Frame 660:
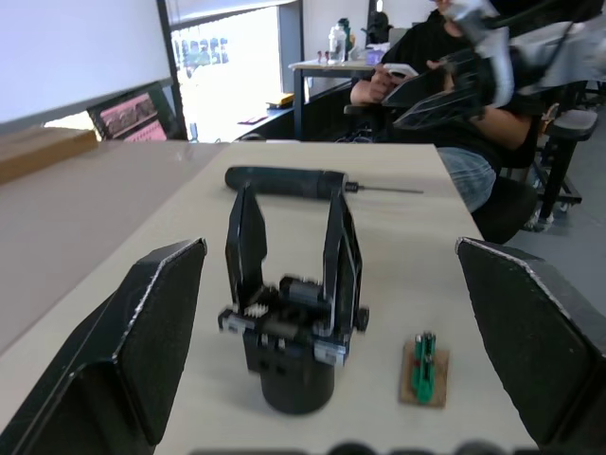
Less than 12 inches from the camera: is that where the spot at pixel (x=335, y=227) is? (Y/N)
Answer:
Y
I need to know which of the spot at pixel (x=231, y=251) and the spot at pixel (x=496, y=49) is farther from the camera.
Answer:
The spot at pixel (x=496, y=49).
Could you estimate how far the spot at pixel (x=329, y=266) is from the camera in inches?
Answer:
Looks like 7.0 inches.
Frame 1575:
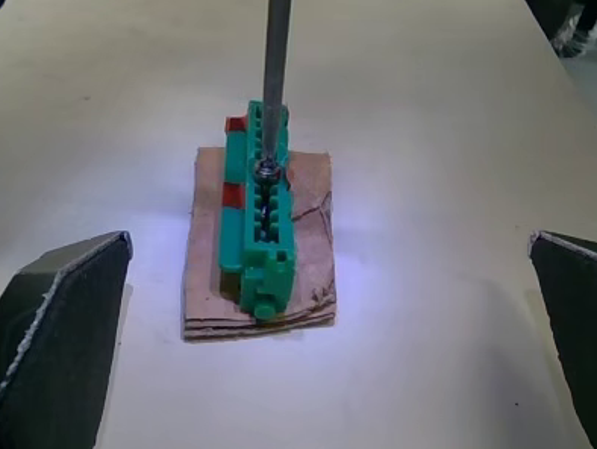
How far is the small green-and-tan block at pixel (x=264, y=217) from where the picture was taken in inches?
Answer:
Roughly 4.2 inches.
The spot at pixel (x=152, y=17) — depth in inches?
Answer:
7.5 inches.
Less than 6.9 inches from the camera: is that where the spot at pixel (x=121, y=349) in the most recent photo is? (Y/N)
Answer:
Y
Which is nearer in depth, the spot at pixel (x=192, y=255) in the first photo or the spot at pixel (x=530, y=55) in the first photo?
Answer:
The closer one is the spot at pixel (x=192, y=255) in the first photo.
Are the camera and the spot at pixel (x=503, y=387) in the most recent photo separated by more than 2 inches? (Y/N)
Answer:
Y
